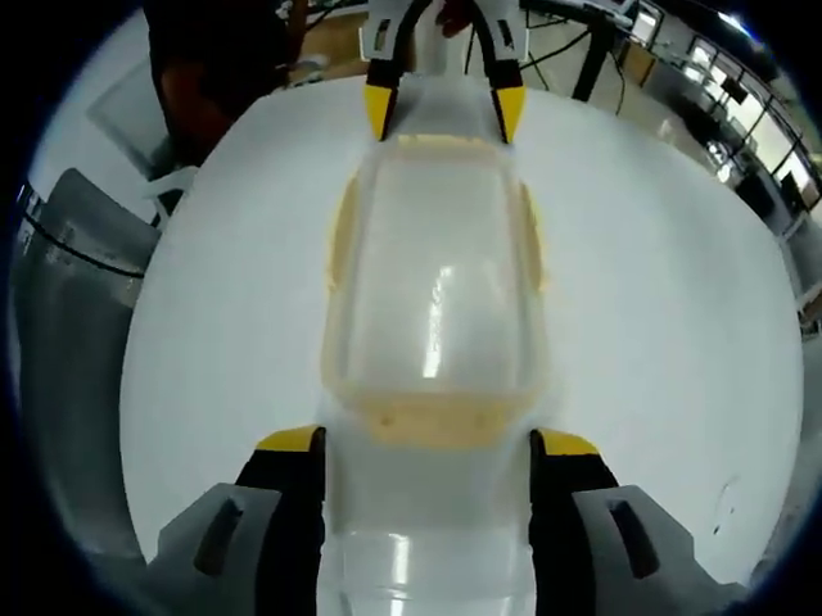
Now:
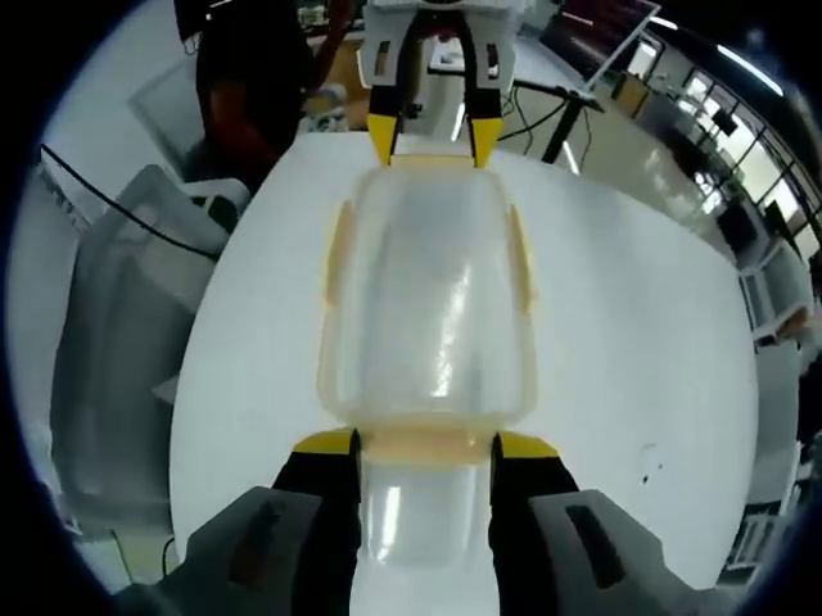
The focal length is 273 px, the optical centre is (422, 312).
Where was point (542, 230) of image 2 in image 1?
[600, 182]
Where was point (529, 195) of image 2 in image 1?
[571, 135]
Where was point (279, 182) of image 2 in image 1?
[219, 155]
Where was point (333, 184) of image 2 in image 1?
[281, 140]
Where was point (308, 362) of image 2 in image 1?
[230, 425]
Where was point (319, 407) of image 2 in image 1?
hidden
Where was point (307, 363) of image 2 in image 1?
[228, 427]
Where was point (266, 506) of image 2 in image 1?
on the gripper
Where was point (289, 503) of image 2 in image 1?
on the gripper
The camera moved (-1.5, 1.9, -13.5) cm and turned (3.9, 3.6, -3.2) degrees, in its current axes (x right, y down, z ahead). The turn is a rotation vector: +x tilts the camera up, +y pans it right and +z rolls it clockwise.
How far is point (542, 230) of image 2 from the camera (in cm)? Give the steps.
Match in image 1: (600, 182)
Lens distortion: too large to triangulate
Depth by eye ≈ 32.7 cm
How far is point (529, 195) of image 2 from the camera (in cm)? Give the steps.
Match in image 1: (571, 135)
Lens distortion: too large to triangulate
Depth by eye ≈ 35.2 cm
